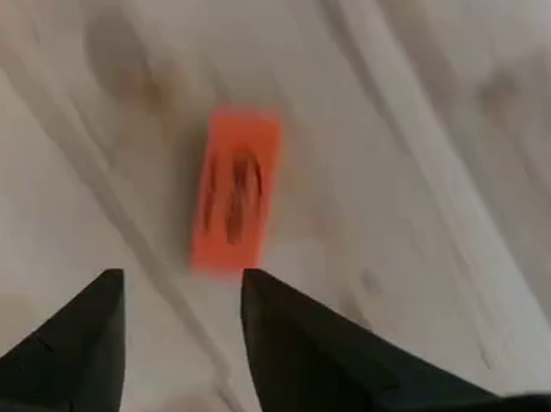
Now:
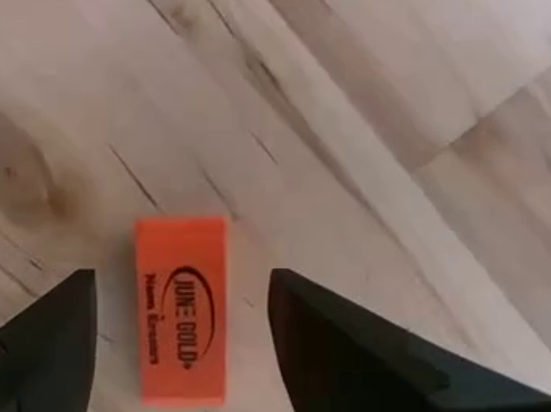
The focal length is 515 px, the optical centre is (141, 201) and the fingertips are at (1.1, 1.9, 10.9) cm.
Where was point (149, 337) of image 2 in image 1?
[205, 211]
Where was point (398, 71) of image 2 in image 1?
[440, 18]
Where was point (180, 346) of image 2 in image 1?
[229, 220]
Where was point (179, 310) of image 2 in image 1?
[233, 190]
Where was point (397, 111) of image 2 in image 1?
[432, 51]
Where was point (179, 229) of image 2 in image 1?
[243, 126]
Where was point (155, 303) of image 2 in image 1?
[215, 184]
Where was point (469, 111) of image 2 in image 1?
[491, 62]
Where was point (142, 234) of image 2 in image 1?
[214, 126]
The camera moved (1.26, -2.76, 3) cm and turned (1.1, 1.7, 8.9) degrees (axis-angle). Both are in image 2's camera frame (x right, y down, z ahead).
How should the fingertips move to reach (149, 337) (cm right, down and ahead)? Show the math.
In image 1: (205, 211)
Lens distortion: small
With the camera's turn undone = (205, 211) rotated by (-1.1, -1.7, -8.9) degrees = (191, 212)
Shift in y = 212 − 337 = -125 px
Pixels from centre = 212 − 201 = 11 px
Depth = (focal length × move down − pixels from centre × move ahead) / shift = (515 × (-2.76) − 11 × 3) / (-125) = (-1421.4 − 33) / (-125) = -1454.4 / (-125) = 11.6 cm
Right of the camera = (x − centre x) × depth / focal length = (149 − 141) × 11.6 / 515 = 0.2 cm
Down from the camera = (y − centre y) × depth / focal length = (337 − 201) × 11.6 / 515 = 3.1 cm
From the fingertips = (right, down, depth) − fingertips = (0.2, 3.1, 11.6) − (1.1, 1.9, 10.9) = (-0.9, 1.2, 0.7) cm
Between the fingers? maybe
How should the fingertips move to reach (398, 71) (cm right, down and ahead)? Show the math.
In image 1: (440, 18)
Lens distortion: small
With the camera's turn undone = (440, 18) rotated by (-1.1, -1.7, -8.9) degrees = (388, -10)
Shift in y = -10 − 71 = -81 px
Pixels from centre = -10 − 201 = -211 px
Depth = (focal length × move down − pixels from centre × move ahead) / shift = (515 × (-2.76) − (-211) × 3) / (-81) = (-1421.4 − (-633)) / (-81) = -788.4 / (-81) = 9.7 cm
Right of the camera = (x − centre x) × depth / focal length = (398 − 141) × 9.7 / 515 = 4.8 cm
Down from the camera = (y − centre y) × depth / focal length = (71 − 201) × 9.7 / 515 = -2.4 cm
From the fingertips = (right, down, depth) − fingertips = (4.8, -2.4, 9.7) − (1.1, 1.9, 10.9) = (3.7, -4.3, -1.2) cm
Between the fingers? no
